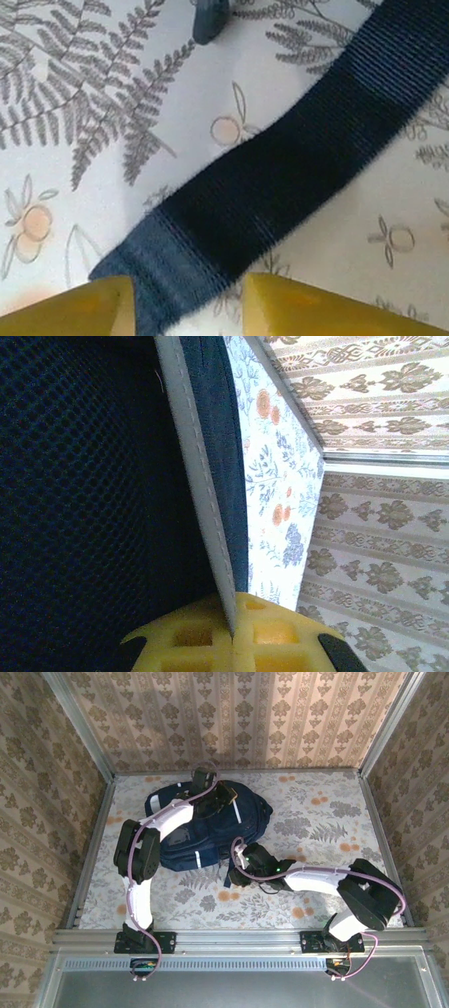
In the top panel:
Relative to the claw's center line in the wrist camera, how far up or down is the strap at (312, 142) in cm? Should be 0.5 centimetres up.
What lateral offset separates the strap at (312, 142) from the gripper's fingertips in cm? It comes to 3.3 centimetres right.
